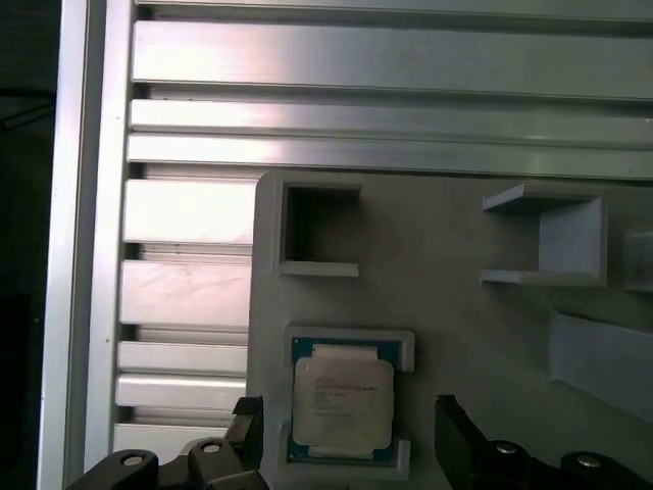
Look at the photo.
**Tell me how far into the scene the cpu @ (341, 401) sits, measured from the camera.**
Looks like 17.4 centimetres.

**How far off is pixel (459, 26) from whoever took this picture?**
Roughly 20.2 centimetres.

**Tell me the distance between the camera and pixel (101, 176).**
Estimated at 19.9 centimetres.

**Pixel (42, 140) nearer to the lens than pixel (138, 454)? (yes/no)**
No

**What is the depth value of pixel (430, 83)?**
The camera is 19.9 centimetres from pixel (430, 83).

**Pixel (417, 401) — depth?**
Its depth is about 18.8 centimetres.

**How far away does pixel (180, 253) sit from the point where this was shot?**
20.0 centimetres.

**Distance between pixel (42, 140) and the cpu @ (341, 401) please**
~122.0 centimetres

